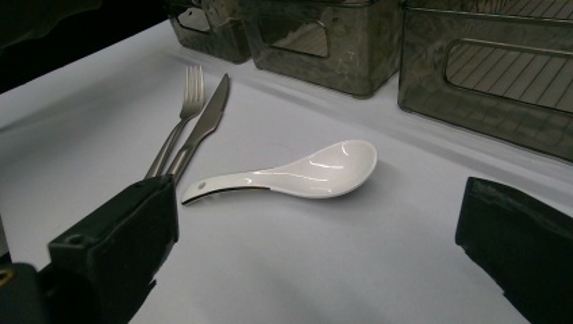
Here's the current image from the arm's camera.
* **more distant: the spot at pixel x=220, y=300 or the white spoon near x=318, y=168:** white spoon near x=318, y=168
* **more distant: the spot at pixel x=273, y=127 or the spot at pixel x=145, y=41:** spot at pixel x=145, y=41
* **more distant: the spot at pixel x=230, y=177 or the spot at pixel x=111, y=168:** spot at pixel x=111, y=168
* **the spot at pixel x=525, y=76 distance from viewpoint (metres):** 0.222
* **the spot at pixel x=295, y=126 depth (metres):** 0.241
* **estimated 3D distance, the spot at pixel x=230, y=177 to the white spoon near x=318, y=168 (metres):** 0.060
